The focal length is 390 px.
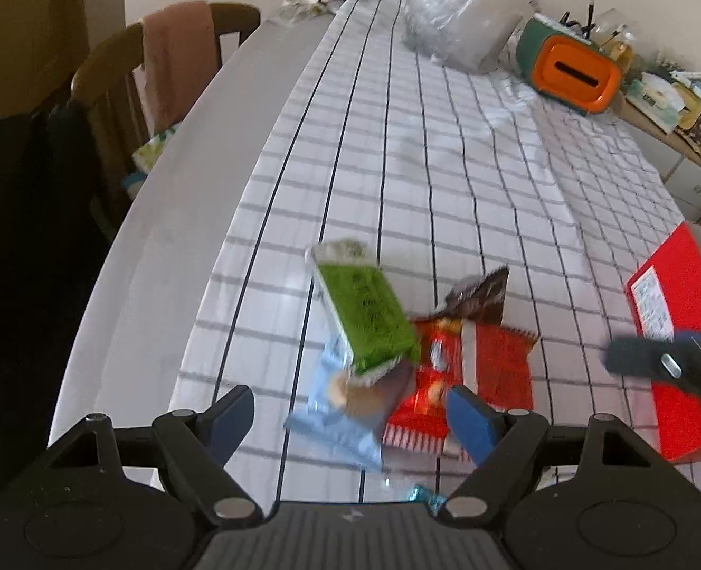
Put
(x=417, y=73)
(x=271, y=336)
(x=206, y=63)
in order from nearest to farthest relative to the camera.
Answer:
(x=271, y=336)
(x=417, y=73)
(x=206, y=63)

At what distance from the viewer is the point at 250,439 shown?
21.5 centimetres

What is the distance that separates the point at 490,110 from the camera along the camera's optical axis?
21.03 inches

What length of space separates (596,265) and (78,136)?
71.2 cm

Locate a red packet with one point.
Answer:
[465, 377]

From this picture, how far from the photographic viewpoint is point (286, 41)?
56.6 centimetres

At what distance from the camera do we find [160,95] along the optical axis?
0.62 meters

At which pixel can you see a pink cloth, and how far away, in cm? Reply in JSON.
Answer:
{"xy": [176, 56], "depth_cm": 59.2}

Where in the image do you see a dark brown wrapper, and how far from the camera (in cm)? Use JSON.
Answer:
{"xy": [479, 293], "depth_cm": 26.6}

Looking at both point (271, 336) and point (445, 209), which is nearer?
point (271, 336)

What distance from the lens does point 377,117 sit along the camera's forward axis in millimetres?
446

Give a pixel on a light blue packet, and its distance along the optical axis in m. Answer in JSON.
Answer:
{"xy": [342, 421], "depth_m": 0.210}

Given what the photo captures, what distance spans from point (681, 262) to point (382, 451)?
33.0cm

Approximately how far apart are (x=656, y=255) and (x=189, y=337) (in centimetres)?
43.5

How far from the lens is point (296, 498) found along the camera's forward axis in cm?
19.9

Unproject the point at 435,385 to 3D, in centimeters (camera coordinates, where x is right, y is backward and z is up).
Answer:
(4.8, -21.7, -5.7)

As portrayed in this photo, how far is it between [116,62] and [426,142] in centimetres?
51.0

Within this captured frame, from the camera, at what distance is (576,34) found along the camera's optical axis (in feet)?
1.81

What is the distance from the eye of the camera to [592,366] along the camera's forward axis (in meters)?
0.29

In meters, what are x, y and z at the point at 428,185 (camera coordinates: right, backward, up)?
(0.078, -0.384, 0.101)

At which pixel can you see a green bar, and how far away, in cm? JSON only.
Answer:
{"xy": [366, 311], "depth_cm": 24.8}

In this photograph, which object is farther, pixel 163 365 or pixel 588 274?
pixel 588 274
